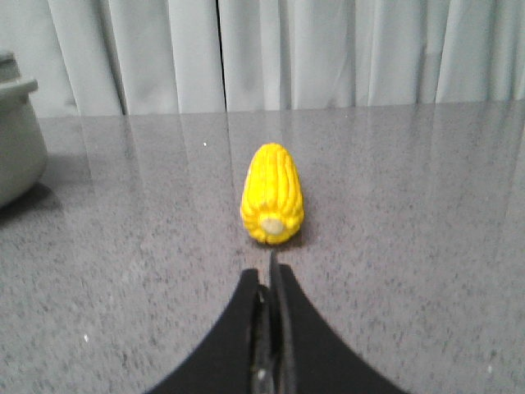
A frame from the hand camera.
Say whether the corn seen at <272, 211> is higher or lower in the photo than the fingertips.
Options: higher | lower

higher

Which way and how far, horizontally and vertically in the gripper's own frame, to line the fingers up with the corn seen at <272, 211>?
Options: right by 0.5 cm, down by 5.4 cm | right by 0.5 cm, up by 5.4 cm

right by 0.5 cm, down by 5.4 cm

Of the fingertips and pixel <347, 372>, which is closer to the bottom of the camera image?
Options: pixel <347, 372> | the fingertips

pixel <347, 372>

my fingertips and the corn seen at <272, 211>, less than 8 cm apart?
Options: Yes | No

No

